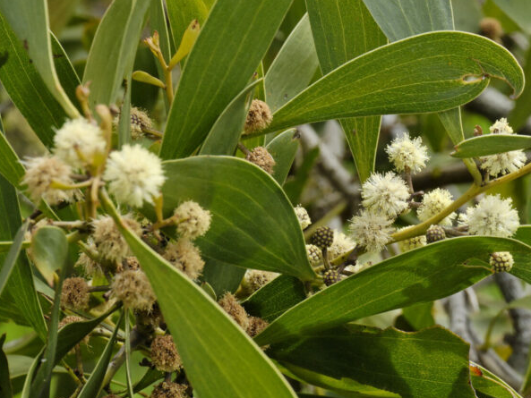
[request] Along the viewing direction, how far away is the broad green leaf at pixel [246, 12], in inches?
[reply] 8.3 in.
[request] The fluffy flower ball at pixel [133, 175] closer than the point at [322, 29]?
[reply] Yes.
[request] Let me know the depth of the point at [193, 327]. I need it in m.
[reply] 0.189 m.
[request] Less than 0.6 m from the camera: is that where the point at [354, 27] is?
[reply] Yes.
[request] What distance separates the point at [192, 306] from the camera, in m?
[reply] 0.187 m.
